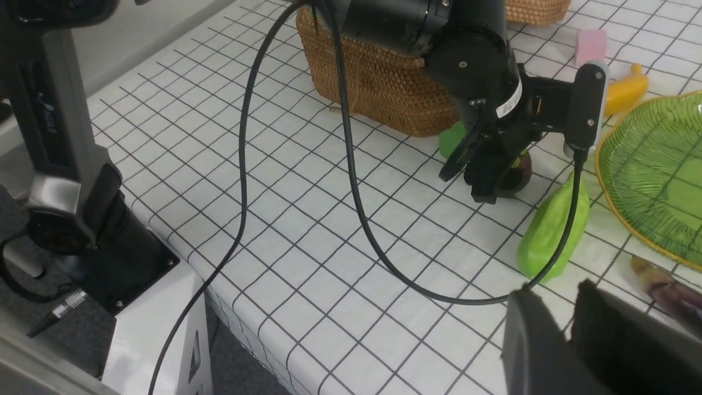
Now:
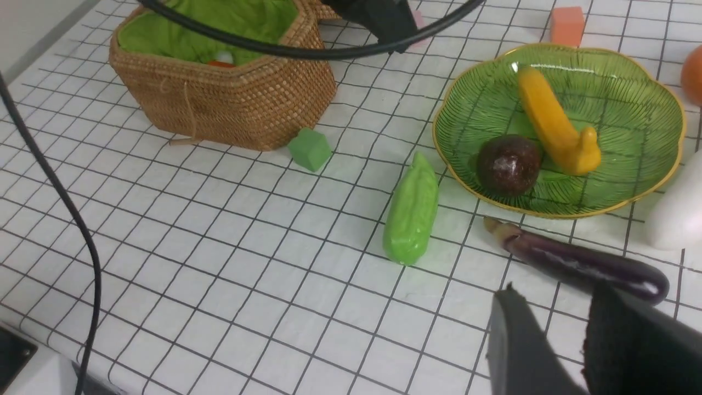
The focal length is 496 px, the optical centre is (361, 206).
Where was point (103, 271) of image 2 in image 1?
[247, 209]
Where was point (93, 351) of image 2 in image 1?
[224, 276]
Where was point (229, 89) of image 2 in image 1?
[401, 70]
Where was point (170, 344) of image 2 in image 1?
[293, 290]
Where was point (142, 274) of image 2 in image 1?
[281, 221]
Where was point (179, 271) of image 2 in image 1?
[313, 227]
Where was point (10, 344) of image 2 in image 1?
[159, 251]
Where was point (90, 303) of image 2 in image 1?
[231, 234]
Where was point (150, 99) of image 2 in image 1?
[322, 64]
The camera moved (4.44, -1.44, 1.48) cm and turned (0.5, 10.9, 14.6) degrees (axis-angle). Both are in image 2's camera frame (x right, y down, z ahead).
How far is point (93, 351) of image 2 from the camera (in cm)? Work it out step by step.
In image 1: (224, 276)
Lens distortion: small
Corrected for the turn = (224, 276) rotated by (-0.5, -10.9, -14.6) degrees = (141, 333)
Disparity in x = 141 - 93 = 48 px
Pixels from centre = 141 - 361 = -220 px
Depth = (focal length · move right - pixels from centre · move ahead) / disparity = (496 · 4.44 - (-220) · 1.48) / 48 = (2202.24 - (-325.6)) / 48 = 2527.84 / 48 = 52.7 cm
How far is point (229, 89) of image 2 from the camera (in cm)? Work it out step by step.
In image 1: (401, 70)
Lens distortion: small
Corrected for the turn = (401, 70) rotated by (-0.5, -10.9, -14.6) degrees = (272, 80)
Disparity in x = 272 - 229 = 43 px
Pixels from centre = 272 - 361 = -89 px
Depth = (focal length · move right - pixels from centre · move ahead) / disparity = (496 · 4.44 - (-89) · 1.48) / 43 = (2202.24 - (-131.72)) / 43 = 2333.96 / 43 = 54.3 cm
